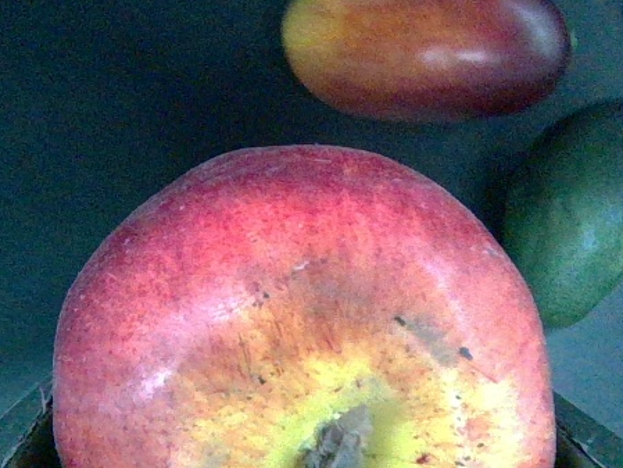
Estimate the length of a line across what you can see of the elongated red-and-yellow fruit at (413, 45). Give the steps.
Real size ~ 11.3 cm
Edges: (288, 60), (566, 28)
Size in the image = sqrt((566 - 288)**2 + (60 - 28)**2) = 280 px
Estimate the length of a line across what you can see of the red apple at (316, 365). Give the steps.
Real size ~ 6.6 cm
Edges: (54, 365), (547, 365)
Size in the image = 547 - 54 = 493 px
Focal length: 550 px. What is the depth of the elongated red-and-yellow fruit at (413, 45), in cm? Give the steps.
Depth = focal length * real size / size in the image = 550 * 11.3 / 280 = 22.2 cm
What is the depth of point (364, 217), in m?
0.07
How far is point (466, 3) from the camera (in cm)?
21.9
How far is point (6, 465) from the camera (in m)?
0.07
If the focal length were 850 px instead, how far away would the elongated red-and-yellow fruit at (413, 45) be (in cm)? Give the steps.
Depth = focal length * real size / size in the image = 850 * 11.3 / 280 = 34.3 cm
